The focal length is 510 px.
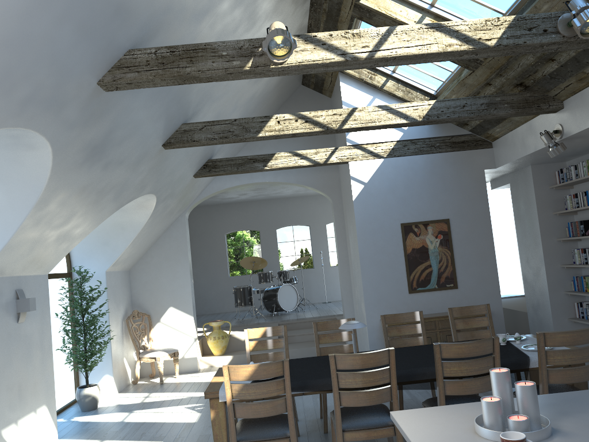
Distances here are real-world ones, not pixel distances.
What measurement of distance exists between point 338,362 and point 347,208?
5.00m

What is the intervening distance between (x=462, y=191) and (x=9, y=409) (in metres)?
6.34

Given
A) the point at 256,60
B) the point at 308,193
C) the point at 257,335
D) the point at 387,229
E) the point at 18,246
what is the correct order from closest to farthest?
the point at 256,60, the point at 18,246, the point at 257,335, the point at 387,229, the point at 308,193

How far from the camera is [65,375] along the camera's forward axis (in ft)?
23.2

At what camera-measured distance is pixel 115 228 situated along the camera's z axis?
292 inches

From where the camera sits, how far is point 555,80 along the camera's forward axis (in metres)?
5.48

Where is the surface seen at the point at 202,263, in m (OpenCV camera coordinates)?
(-2.52, 1.15, 13.90)

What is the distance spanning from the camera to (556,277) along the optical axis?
300 inches

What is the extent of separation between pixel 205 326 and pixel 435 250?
212 inches

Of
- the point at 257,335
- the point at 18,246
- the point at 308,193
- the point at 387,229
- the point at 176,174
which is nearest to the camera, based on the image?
the point at 18,246

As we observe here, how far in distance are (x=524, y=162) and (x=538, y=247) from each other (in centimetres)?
136

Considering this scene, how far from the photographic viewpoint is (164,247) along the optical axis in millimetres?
8785

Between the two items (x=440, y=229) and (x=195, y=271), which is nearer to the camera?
(x=440, y=229)

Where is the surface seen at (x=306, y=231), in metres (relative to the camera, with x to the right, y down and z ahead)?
(0.34, 0.29, 14.14)

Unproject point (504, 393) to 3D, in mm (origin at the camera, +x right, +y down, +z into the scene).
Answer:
(900, 742, 2189)

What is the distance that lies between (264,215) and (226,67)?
10.4 meters

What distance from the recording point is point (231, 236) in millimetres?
14082

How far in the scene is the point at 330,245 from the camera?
46.3ft

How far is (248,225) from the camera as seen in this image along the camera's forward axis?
14012 millimetres

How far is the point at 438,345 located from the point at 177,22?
312cm

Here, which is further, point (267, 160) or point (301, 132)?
point (267, 160)

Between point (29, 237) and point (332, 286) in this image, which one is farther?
point (332, 286)

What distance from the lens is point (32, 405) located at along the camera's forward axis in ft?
16.7
